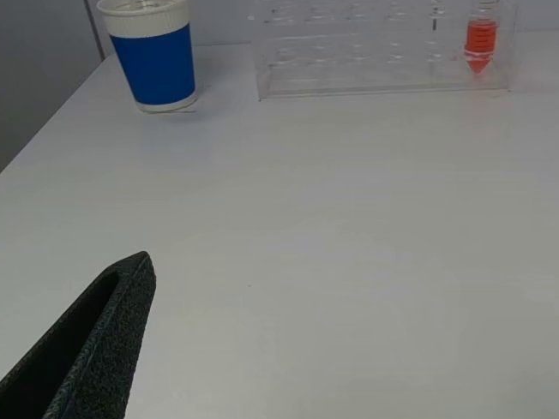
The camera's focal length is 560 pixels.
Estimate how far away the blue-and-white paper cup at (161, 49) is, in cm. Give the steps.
True span ~ 6.6 cm
Opposite edges: (118, 54), (191, 47)
Span in the image = sqrt((191 - 118)**2 + (54 - 47)**2) = 73 px
Depth = focal length * true span / span in the image = 560 * 6.6 / 73 = 50.6 cm
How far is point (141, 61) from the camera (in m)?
0.49
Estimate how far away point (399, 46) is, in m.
0.54
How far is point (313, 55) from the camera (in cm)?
54.3
